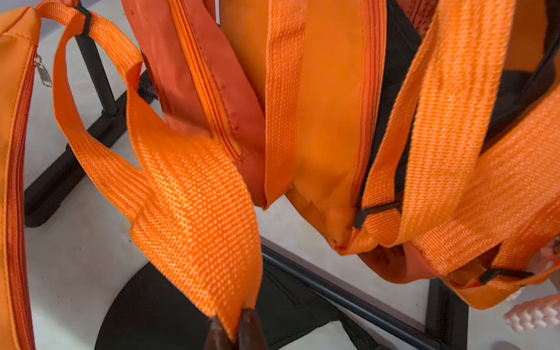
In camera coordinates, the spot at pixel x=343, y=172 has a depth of 24.9cm.
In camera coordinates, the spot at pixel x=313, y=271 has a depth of 45.3cm.
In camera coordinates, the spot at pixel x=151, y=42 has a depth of 17.7cm.
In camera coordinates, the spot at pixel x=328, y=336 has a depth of 41.2cm.
